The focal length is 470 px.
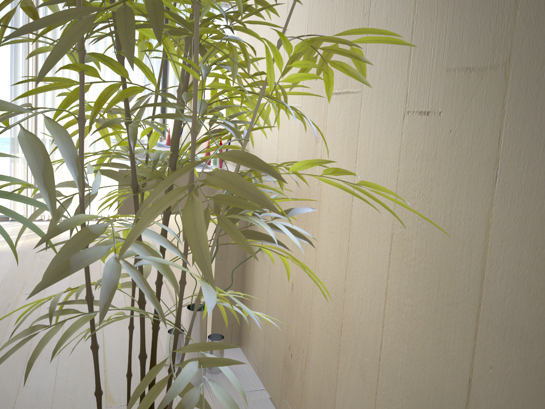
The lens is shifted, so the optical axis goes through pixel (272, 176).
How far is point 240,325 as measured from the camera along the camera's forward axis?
6.77 feet

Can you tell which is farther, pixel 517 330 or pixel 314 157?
pixel 314 157

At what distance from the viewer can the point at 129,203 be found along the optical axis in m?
1.83

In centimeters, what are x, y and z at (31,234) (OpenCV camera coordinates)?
(-188, 45, 368)

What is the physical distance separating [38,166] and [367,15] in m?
0.93

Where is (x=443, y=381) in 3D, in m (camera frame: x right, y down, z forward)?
(0.32, 0.38, 0.88)

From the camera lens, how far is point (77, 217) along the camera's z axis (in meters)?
0.59

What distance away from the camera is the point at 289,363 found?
1560 mm

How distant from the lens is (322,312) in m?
1.35

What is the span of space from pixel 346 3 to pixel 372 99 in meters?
0.31

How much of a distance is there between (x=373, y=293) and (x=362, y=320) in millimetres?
90

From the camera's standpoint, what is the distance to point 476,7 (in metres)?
0.83

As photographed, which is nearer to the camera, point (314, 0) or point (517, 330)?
point (517, 330)

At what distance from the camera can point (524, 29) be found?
29.0 inches

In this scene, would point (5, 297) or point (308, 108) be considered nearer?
point (308, 108)

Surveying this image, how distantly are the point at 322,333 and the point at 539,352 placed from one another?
72 cm

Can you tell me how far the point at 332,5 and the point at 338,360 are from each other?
982mm

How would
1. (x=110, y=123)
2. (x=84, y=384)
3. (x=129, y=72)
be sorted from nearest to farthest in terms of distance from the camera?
(x=110, y=123) → (x=84, y=384) → (x=129, y=72)

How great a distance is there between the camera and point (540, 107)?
0.71 meters

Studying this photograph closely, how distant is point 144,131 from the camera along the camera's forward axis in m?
0.81

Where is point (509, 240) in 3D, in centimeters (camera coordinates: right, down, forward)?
(38, 10, 75)

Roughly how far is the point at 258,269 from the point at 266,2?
1252 millimetres

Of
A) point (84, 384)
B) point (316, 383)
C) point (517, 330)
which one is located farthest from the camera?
point (84, 384)
